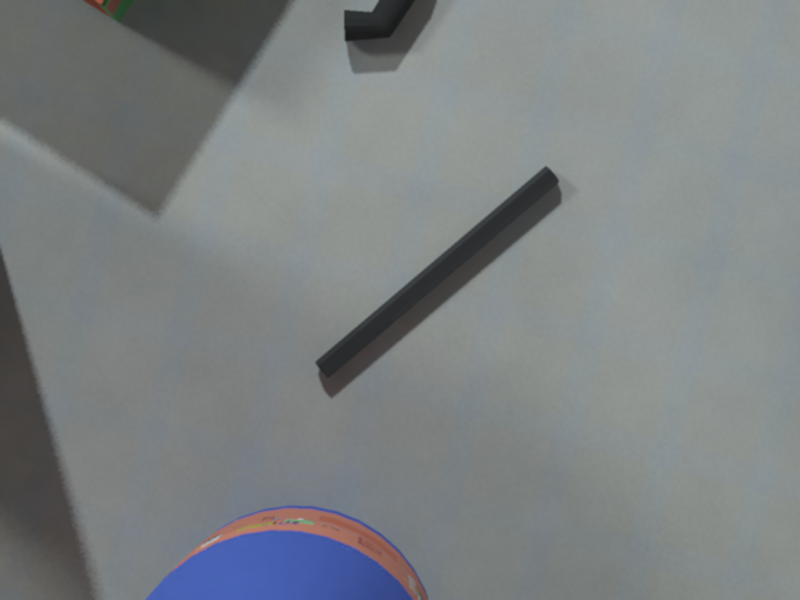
[request] is the camera less than 100 centimeters away from the spot at pixel (401,584)
[reply] yes
[request] is the camera less than 42 centimeters away from the spot at pixel (729,100)
[reply] no
[request] is the camera less than 90 centimeters away from the spot at pixel (363,573)
[reply] yes
[request] is the camera less than 100 centimeters away from the spot at pixel (12,583)
[reply] yes
[request] is the camera less than 30 centimeters away from the spot at pixel (380,593)
[reply] no
[request] is the camera less than 200 centimeters away from the spot at pixel (719,252)
[reply] yes
[request] What's the range from the camera to the spot at pixel (210,308) in cm?
[reply] 68.2 centimeters
